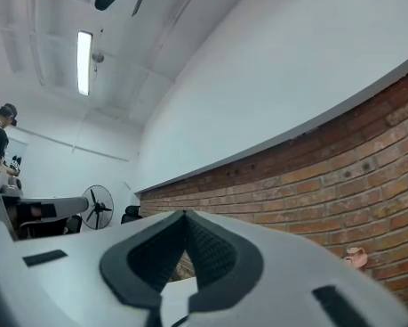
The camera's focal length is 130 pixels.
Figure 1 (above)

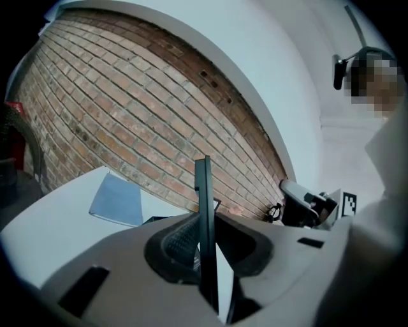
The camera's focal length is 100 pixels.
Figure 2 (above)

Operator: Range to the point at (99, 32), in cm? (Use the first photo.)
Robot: 106 centimetres.
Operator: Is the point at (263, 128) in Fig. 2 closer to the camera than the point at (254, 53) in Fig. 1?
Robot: Yes.
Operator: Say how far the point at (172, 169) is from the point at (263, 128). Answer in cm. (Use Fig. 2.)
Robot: 59 centimetres.
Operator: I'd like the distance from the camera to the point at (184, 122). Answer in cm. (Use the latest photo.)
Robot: 41 centimetres.
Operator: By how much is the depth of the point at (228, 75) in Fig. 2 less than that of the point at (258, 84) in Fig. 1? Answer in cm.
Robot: 30 centimetres.
